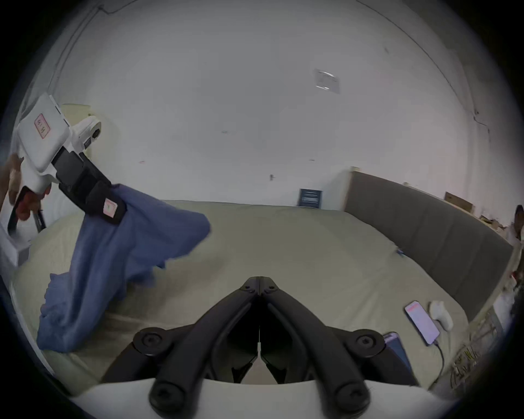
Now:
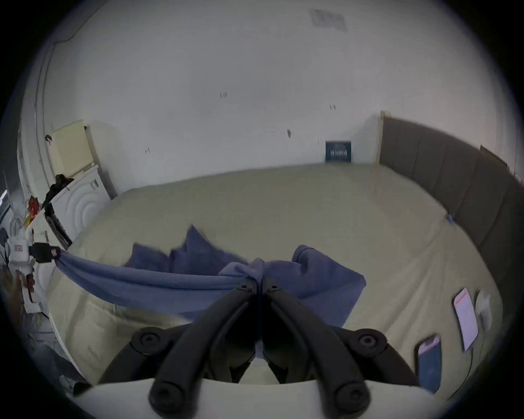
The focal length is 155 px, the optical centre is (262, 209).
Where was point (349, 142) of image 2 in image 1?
[320, 191]
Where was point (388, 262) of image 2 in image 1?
[345, 279]
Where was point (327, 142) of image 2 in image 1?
[302, 189]
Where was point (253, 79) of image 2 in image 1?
[251, 125]
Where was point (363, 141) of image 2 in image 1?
[333, 191]
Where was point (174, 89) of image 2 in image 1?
[183, 113]
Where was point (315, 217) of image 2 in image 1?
[288, 246]
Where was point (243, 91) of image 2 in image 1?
[241, 133]
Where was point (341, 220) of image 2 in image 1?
[309, 250]
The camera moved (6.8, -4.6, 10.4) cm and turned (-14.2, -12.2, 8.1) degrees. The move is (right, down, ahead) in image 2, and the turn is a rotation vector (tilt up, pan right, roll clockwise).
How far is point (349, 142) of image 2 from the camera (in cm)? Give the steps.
Match in image 1: (320, 191)
Lens distortion: too large to triangulate
Estimated depth ≈ 81.5 cm
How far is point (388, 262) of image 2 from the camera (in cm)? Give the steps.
Match in image 1: (345, 279)
Lens distortion: too large to triangulate
Estimated depth ≈ 26.3 cm
